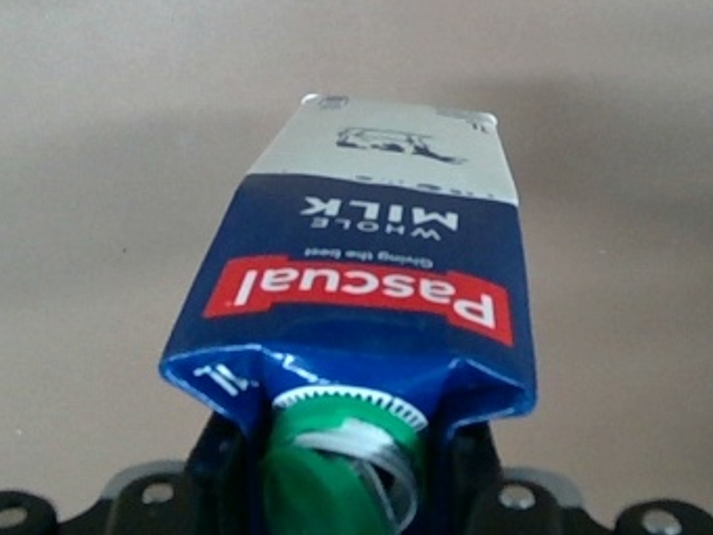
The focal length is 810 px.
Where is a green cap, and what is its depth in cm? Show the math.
Position in the image: (329, 515)
Edges: (265, 506), (395, 528)
Size in pixels = √((395 - 265)² + (528 - 506)²) = 132 px
Physical size ≈ 2.2 cm
Depth = focal length · physical size / size in pixels = 810 · 2.2 / 132 = 13.5 cm
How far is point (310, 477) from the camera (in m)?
0.129
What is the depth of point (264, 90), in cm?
50.5
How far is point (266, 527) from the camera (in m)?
0.139
